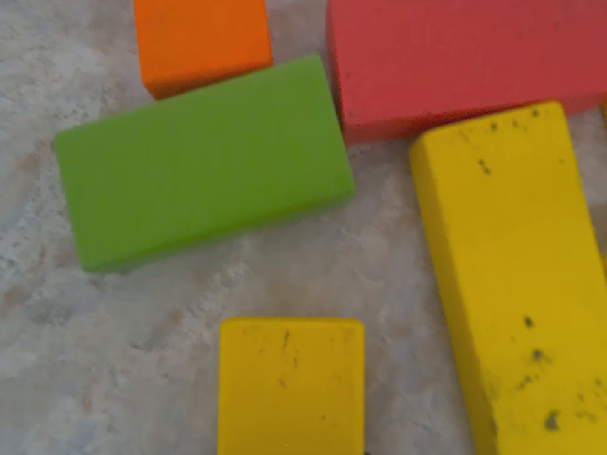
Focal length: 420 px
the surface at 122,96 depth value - 0.098 meters
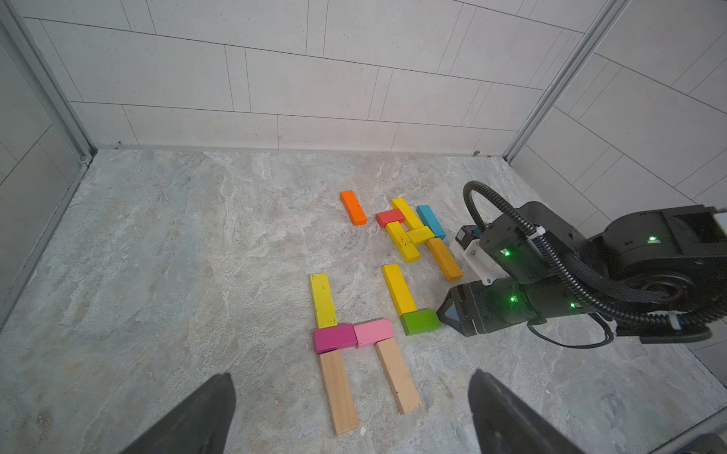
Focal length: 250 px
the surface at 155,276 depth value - 0.371 meters
